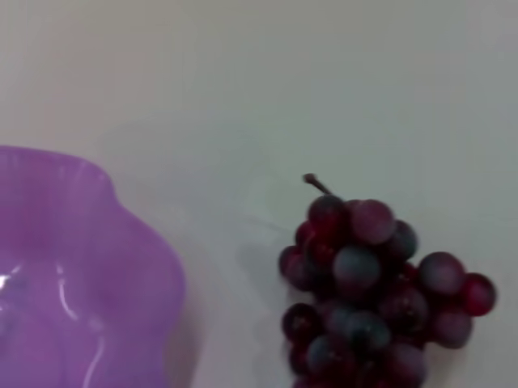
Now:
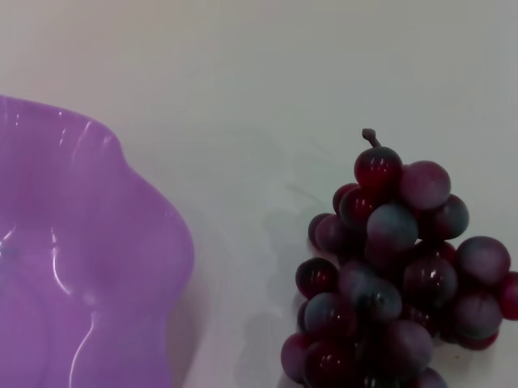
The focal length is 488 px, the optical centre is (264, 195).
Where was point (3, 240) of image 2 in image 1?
[11, 273]
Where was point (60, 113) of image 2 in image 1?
[55, 156]
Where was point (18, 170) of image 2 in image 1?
[20, 210]
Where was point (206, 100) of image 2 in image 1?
[191, 123]
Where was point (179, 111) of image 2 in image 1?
[166, 136]
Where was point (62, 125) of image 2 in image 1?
[58, 167]
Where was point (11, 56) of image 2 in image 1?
[4, 92]
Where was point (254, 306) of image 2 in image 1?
[245, 320]
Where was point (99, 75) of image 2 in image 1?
[89, 105]
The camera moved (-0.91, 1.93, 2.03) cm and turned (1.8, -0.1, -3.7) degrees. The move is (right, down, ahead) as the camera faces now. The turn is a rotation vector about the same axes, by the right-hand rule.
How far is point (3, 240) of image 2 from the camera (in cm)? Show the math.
Same point in image 1: (11, 273)
Lens distortion: small
Without the rotation = (11, 273) rotated by (-1.8, 0.1, 3.7) degrees = (6, 272)
Disparity in y = 272 - 240 = 32 px
Pixels from centre = 272 - 195 = 77 px
Depth = (focal length · move down - pixels from centre · move ahead) / disparity = (488 · 1.93 - 77 · 2.03) / 32 = (941.84 - 156.31) / 32 = 785.53 / 32 = 24.5 cm
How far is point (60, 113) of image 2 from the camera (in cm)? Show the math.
Same point in image 1: (55, 156)
Lens distortion: small
Without the rotation = (55, 156) rotated by (-1.8, 0.1, 3.7) degrees = (59, 158)
Disparity in y = 158 - 113 = 45 px
Pixels from centre = 158 - 195 = -37 px
Depth = (focal length · move down - pixels from centre · move ahead) / disparity = (488 · 1.93 - (-37) · 2.03) / 45 = (941.84 - (-75.11)) / 45 = 1016.95 / 45 = 22.6 cm
